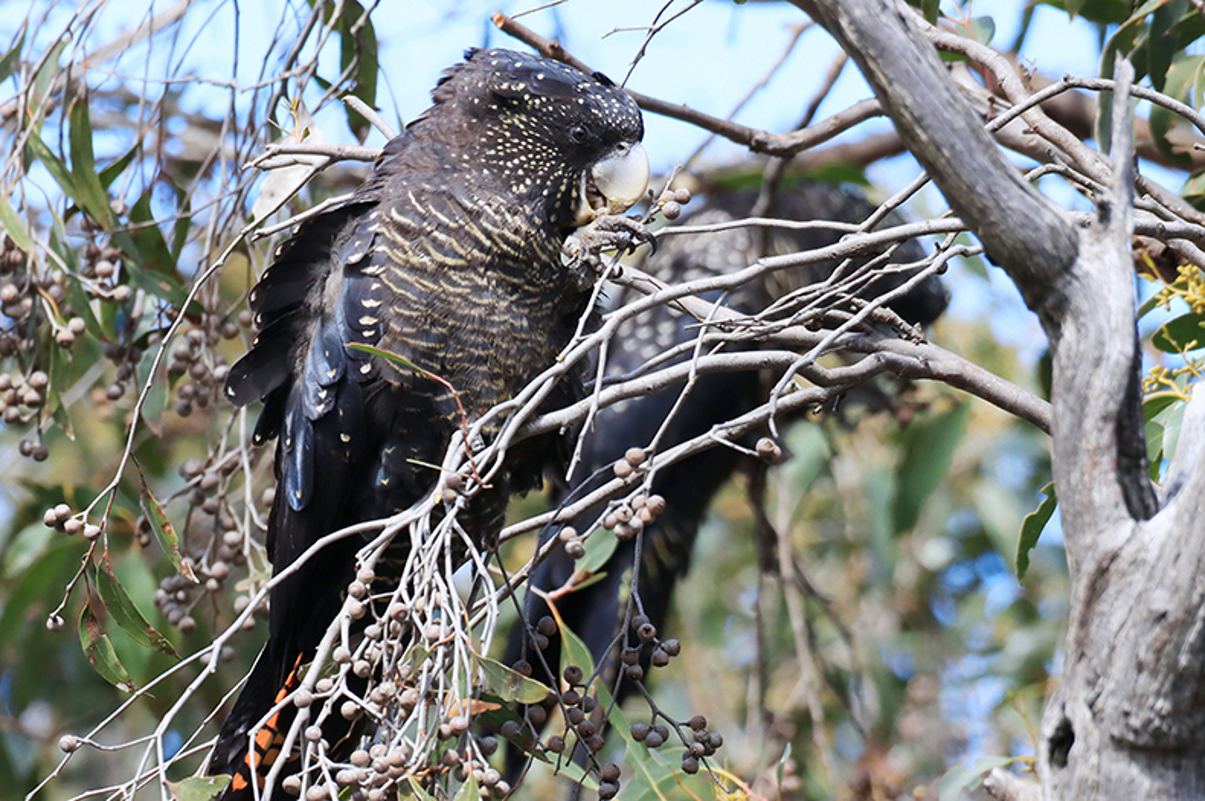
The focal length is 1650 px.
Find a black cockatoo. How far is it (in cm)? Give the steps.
Pixel: (429, 312)
Edge pixels: (209, 769), (557, 67)
Apparent size = sqrt((557 - 209)^2 + (769 - 67)^2) = 784 px
True size ≈ 48.3 cm
Depth = focal length * true size / apparent size = 1650 * 48.3 / 784 = 101.7 cm
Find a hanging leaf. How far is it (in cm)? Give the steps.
Pixel: (87, 165)
Edge pixels: (75, 98), (101, 226)
Apparent size = sqrt((101 - 75)^2 + (226 - 98)^2) = 131 px
True size ≈ 8.4 cm
Depth = focal length * true size / apparent size = 1650 * 8.4 / 131 = 105.8 cm
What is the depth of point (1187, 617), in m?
0.651
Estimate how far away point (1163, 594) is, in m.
0.655
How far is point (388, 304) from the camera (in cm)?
99.1
